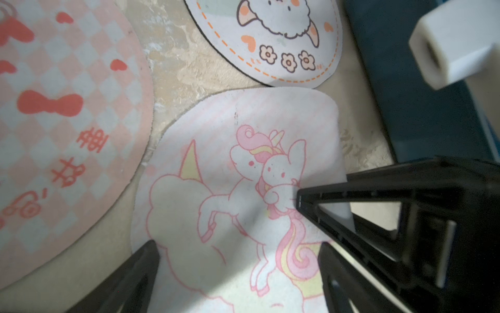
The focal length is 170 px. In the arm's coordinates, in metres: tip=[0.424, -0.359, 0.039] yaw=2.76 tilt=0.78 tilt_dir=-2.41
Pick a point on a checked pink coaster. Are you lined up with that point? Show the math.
Checked pink coaster: pixel (68, 122)
Spot straight below the gripper: (232, 243)
Gap right in the picture ~ -0.088 m
Gap up in the picture ~ 0.061 m
Picture right, in the arm's axes = (cos(yaw), sin(yaw)) = (cos(2.76), sin(2.76)) = (-0.928, 0.372)
Picture up, in the arm's axes = (-sin(yaw), cos(yaw)) = (-0.372, -0.928)
Move = gap right * picture right + gap up * picture up = -0.088 * (-0.928, 0.372) + 0.061 * (-0.372, -0.928) = (0.059, -0.089) m
New position = tip + move = (0.424, -0.359) + (0.059, -0.089) = (0.483, -0.448) m
Distance to move = sqrt(0.059**2 + (-0.089)**2) = 0.107 m
Lined up (within 0.02 m)? 0.107 >= 0.02, so no
